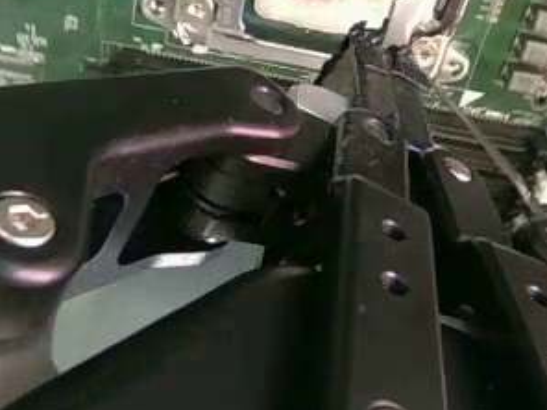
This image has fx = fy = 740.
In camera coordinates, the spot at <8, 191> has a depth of 74 millimeters.
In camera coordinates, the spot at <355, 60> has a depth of 148 millimeters.
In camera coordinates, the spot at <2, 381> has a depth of 70 millimeters.
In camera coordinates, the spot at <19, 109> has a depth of 84 millimeters.
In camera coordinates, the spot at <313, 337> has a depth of 78 millimeters.
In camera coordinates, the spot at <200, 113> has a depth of 99 millimeters.
